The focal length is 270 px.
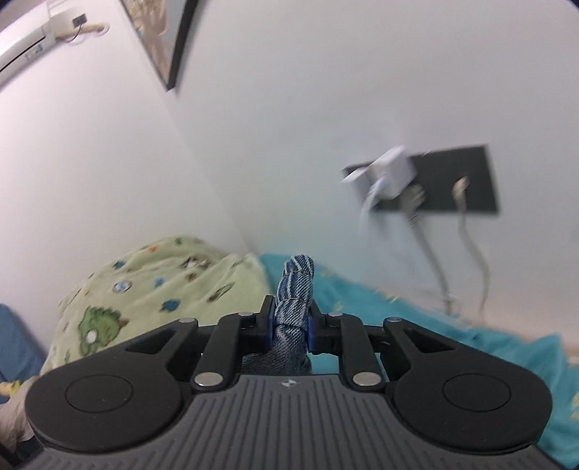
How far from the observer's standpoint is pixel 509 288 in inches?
10.85

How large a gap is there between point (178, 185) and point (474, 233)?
1161mm

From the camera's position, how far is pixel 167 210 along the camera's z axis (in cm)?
113.5

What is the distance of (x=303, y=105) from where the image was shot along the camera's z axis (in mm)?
405

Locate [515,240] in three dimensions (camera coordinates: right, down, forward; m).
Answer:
(0.267, 0.007, 0.239)

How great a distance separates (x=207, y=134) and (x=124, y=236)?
0.615 metres

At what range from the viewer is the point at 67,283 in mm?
911

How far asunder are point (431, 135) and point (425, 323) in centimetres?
27.7

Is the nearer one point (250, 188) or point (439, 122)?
point (439, 122)

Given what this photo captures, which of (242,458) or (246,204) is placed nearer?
(242,458)

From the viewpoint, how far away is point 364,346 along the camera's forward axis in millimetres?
72

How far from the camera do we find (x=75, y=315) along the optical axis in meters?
0.638

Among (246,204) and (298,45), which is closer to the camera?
(298,45)

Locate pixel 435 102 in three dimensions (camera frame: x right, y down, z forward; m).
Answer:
(0.156, -0.143, 0.235)

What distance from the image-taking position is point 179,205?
1158 mm

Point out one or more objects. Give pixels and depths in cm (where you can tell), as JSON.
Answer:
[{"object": "black wall socket plate", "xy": [438, 171], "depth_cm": 28.8}, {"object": "teal sheet", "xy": [434, 325]}, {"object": "denim", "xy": [295, 289]}]

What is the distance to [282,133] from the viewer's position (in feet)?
1.655
